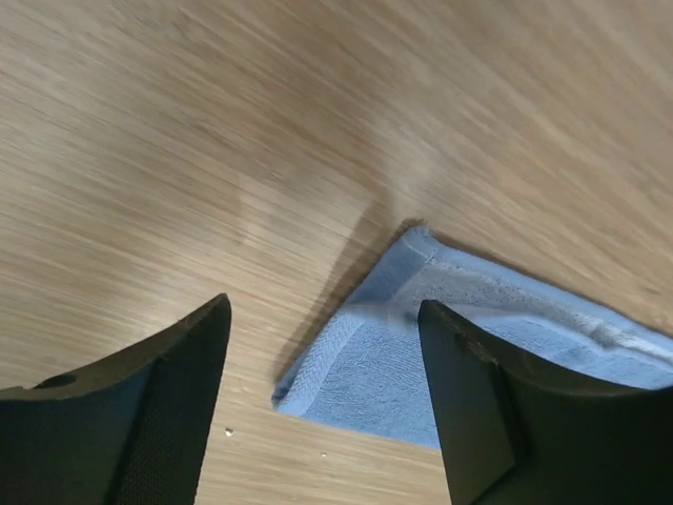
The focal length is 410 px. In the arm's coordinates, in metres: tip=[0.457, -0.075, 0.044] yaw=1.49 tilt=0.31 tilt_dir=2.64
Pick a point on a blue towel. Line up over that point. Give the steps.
Blue towel: pixel (359, 381)
Going straight down, the gripper lands at: (319, 259)
Gap right in the picture ~ 0.018 m
Gap up in the picture ~ -0.073 m
Picture right, in the arm's axes = (cos(yaw), sin(yaw)) = (cos(1.49), sin(1.49)) = (0.081, 0.997)
Picture up, in the arm's axes = (-sin(yaw), cos(yaw)) = (-0.997, 0.081)
Move = gap right * picture right + gap up * picture up = 0.018 * (0.081, 0.997) + (-0.073) * (-0.997, 0.081) = (0.074, 0.012) m
Goal = tip + move = (0.457, -0.075) + (0.074, 0.012) = (0.531, -0.063) m
Distance to move = sqrt(0.074**2 + 0.012**2) = 0.075 m
Lined up to begin with (within 0.02 m)? 0.075 >= 0.02, so no
